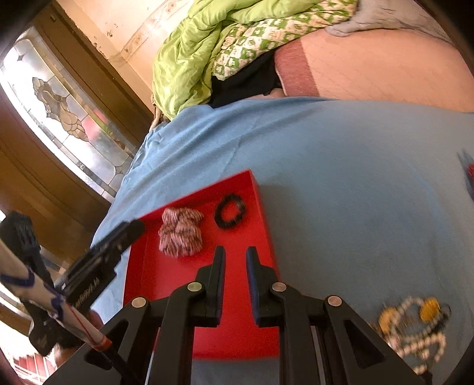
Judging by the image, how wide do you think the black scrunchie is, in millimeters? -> 54 millimetres
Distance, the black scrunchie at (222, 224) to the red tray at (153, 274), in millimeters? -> 149 millimetres
